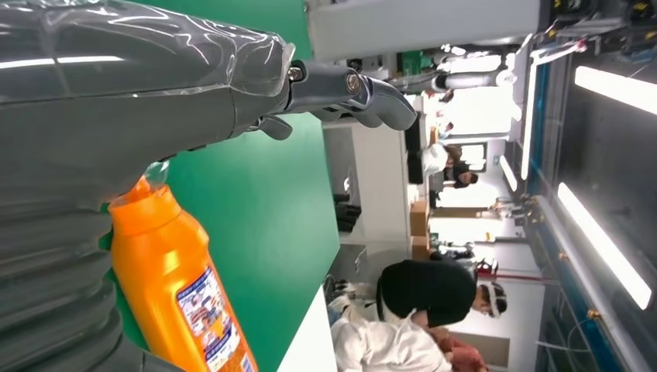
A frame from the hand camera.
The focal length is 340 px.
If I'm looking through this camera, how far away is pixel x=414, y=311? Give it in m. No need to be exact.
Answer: 1.7
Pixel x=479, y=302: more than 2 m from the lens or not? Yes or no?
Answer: no
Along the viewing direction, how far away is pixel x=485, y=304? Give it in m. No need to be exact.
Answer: 1.7
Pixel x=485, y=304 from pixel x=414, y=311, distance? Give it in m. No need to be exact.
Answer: 0.4
